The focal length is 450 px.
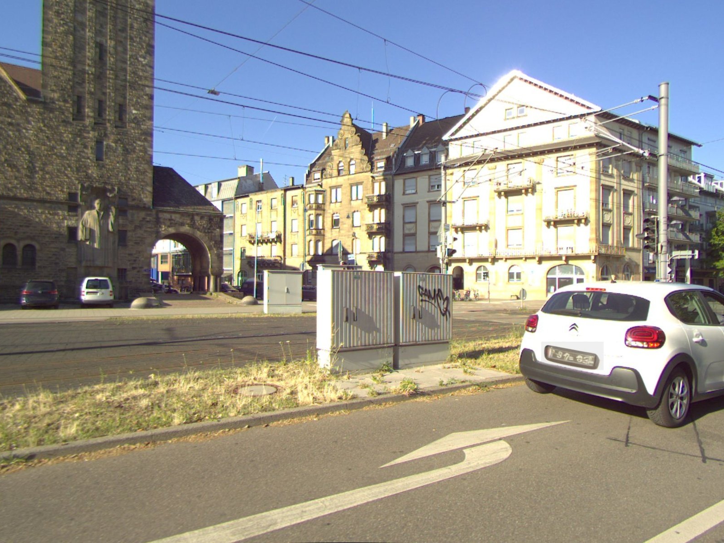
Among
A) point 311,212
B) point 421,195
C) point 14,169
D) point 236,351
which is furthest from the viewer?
point 311,212

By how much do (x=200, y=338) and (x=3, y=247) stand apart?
2725 centimetres

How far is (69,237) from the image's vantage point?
99.9 feet

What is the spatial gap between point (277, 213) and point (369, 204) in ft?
53.9

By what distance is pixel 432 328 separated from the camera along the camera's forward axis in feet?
23.8

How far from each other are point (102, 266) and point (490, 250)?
125 feet

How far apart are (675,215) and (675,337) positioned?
6227 centimetres

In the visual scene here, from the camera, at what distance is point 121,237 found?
1269 inches

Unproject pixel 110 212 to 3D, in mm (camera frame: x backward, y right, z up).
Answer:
(-31204, -17903, 4047)

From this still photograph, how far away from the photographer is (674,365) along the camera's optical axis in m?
4.85

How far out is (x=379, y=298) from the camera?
6.61 meters

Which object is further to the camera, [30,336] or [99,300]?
[99,300]

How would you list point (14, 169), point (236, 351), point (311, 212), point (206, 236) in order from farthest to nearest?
point (311, 212)
point (206, 236)
point (14, 169)
point (236, 351)

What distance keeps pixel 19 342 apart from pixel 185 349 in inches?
146

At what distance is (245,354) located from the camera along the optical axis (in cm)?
810

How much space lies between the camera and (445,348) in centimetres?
743

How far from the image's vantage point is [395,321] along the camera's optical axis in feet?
22.3

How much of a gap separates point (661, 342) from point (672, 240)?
213 feet

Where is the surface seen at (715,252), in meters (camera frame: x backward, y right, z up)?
(-63.13, 48.72, 2.51)

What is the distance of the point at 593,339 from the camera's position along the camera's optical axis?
490 centimetres

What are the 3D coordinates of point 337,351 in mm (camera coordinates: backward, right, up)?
(-6160, -348, -1071)

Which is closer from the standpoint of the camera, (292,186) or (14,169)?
(14,169)

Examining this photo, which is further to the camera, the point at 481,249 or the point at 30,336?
the point at 481,249
